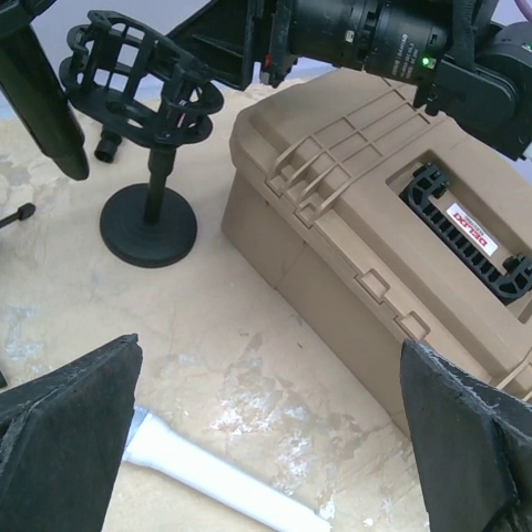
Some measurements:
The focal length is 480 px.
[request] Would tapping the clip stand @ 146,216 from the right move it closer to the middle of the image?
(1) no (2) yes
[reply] 1
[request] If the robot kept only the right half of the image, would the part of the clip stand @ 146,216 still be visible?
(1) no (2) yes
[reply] 1
